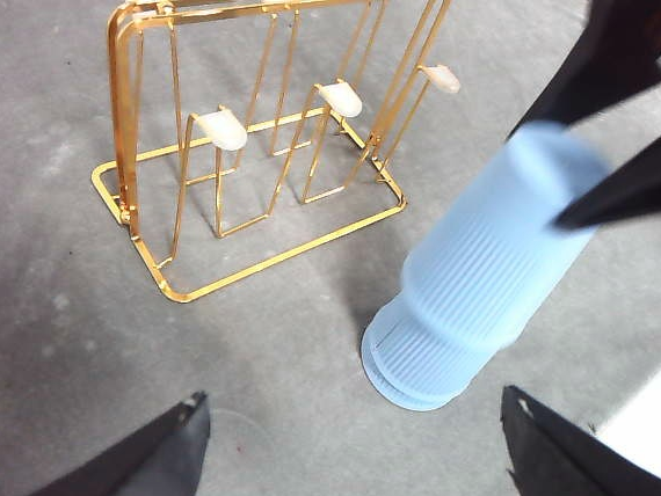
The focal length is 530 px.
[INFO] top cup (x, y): (522, 232)
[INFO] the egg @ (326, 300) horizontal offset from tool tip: can't see any egg
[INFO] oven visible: no
